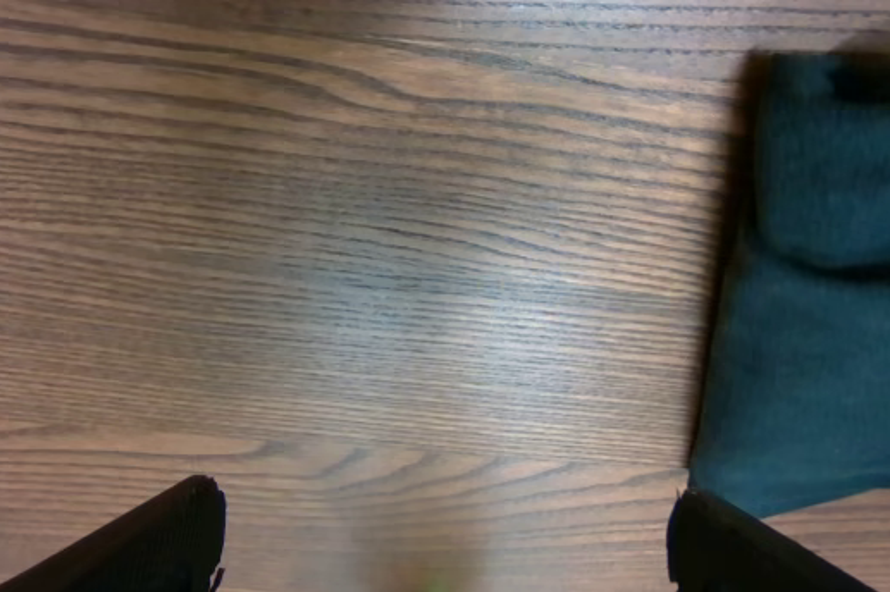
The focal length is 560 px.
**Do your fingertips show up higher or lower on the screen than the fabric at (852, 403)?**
Lower

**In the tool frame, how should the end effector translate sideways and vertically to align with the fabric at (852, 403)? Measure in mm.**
Right 154 millimeters / down 52 millimeters

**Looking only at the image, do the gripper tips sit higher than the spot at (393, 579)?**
Yes

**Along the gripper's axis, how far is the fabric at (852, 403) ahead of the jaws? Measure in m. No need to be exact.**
About 0.10 meters

